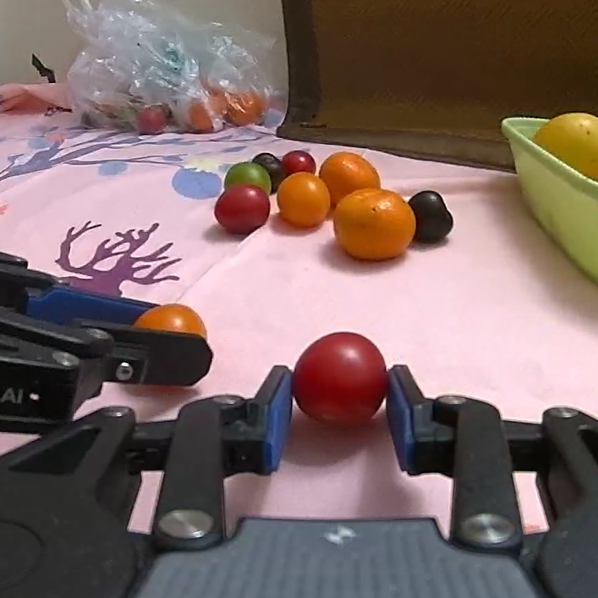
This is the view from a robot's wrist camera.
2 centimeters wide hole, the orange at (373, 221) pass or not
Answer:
no
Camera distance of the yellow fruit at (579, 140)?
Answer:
Its depth is about 28.3 centimeters.
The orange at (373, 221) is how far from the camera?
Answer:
Estimated at 24.6 centimeters.
